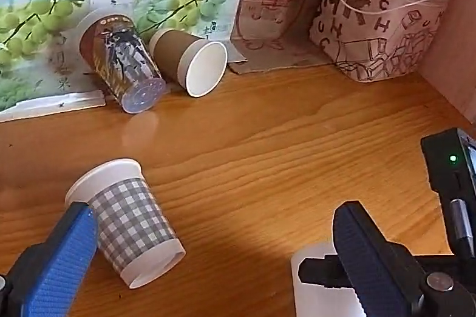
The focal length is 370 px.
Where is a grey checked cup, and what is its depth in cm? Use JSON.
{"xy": [129, 228], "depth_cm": 25.7}
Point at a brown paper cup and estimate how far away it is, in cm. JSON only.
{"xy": [190, 62], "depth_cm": 43.2}
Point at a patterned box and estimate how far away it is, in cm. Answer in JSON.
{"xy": [381, 31], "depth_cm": 51.3}
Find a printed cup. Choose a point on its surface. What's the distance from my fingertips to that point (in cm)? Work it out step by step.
Where the fingertips would meet: at (210, 205), depth ≈ 13.1 cm
Printed cup: at (123, 65), depth ≈ 40.2 cm
Ahead = object depth − fingertip depth = 40.2 − 13.1 = 27.1 cm
Right of the fingertips ≈ -9.6 cm
Down from the fingertips ≈ -8.3 cm
Distance = √(ahead² + right² + down²) = √(27.1² + (-9.6)² + (-8.3)²) = 29.9 cm
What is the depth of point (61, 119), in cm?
40.3
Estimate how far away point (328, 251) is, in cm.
27.4
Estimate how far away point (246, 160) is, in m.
0.409
